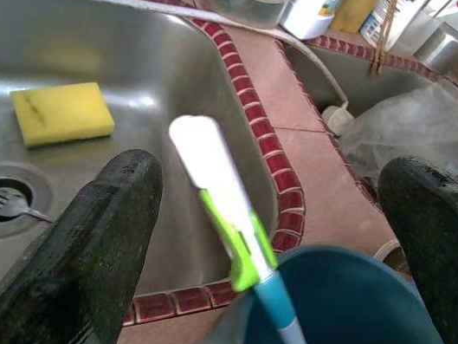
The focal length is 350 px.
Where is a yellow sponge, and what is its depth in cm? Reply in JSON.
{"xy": [57, 114], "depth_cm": 39.0}
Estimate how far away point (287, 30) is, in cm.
47.8
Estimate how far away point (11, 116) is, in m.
0.388
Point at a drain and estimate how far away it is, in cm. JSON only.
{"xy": [24, 180], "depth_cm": 35.7}
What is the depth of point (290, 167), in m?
0.288
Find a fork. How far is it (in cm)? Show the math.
Position in the image: (1, 202)
Edges: (4, 217), (13, 194)
Apparent size = √((13 − 4)² + (217 − 194)²) = 25 px
Real size ≈ 2.3 cm
Depth = focal length × real size / apparent size = 350 × 2.3 / 25 = 32.2 cm
